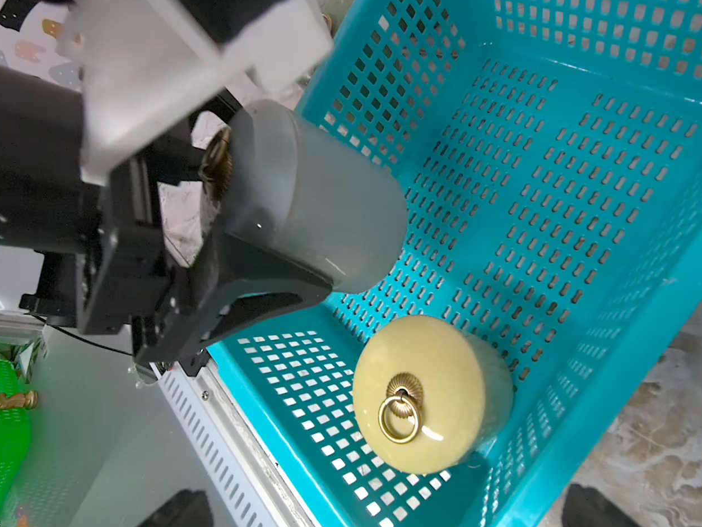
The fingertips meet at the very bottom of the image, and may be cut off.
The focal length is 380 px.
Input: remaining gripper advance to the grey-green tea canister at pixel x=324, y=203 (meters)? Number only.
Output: 0.104
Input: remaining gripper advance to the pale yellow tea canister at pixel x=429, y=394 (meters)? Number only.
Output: 0.091
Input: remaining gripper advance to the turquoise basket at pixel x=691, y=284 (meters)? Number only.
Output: 0.066
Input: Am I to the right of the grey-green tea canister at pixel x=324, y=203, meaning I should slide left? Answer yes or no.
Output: Yes.
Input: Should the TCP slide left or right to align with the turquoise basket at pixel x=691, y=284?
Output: right
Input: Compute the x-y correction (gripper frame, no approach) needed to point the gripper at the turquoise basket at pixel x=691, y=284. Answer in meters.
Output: 0.113 right, 0.027 up
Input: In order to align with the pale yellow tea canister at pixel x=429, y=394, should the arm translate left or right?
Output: right
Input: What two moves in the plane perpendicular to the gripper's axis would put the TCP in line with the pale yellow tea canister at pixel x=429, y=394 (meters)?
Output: 0.020 right, 0.044 down
